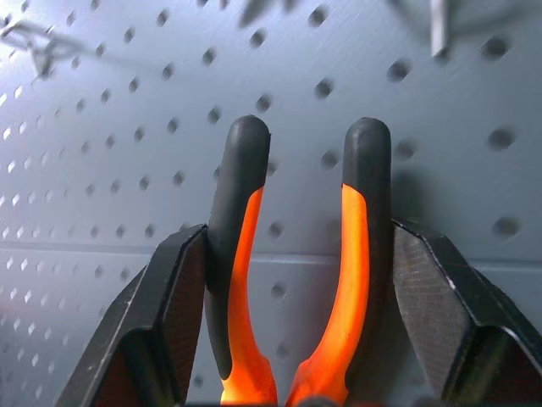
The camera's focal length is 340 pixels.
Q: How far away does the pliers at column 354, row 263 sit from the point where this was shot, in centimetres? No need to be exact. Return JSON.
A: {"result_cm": 9}
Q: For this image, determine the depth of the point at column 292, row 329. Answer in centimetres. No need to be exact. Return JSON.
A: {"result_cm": 13}
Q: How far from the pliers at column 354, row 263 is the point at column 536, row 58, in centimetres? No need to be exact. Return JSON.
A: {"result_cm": 8}
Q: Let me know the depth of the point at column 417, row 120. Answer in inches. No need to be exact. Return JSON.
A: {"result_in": 4}
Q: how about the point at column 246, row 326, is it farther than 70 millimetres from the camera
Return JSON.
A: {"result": true}
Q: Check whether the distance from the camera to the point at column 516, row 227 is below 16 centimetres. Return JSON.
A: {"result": true}
